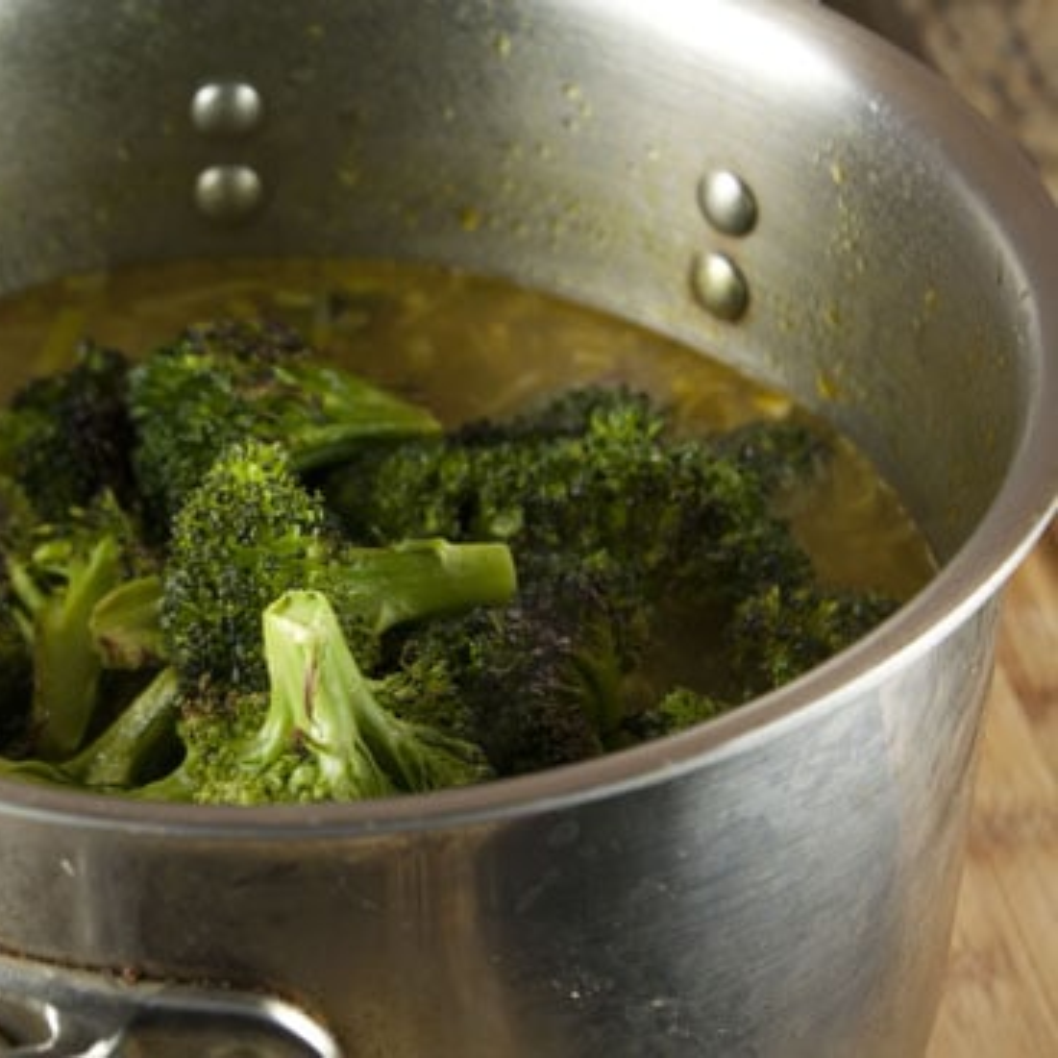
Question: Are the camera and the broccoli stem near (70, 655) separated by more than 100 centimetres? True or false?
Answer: false

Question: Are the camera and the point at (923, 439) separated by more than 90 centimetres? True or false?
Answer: false

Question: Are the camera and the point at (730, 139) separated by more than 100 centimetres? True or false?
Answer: false

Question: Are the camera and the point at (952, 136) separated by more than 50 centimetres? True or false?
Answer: true

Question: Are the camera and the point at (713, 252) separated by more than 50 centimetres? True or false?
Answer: true

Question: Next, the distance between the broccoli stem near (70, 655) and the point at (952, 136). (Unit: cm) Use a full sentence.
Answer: Measured in 3D, the distance from the broccoli stem near (70, 655) to the point at (952, 136) is 17.3 centimetres.

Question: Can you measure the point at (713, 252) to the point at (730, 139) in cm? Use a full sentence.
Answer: Taking depth into account, the point at (713, 252) and the point at (730, 139) are 2.6 centimetres apart.

